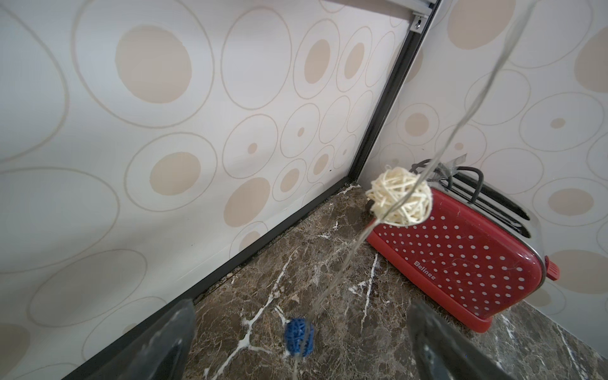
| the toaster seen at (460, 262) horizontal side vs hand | Right. |
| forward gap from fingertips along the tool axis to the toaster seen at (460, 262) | 218 millimeters. |
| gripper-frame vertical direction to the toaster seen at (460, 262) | Down. |
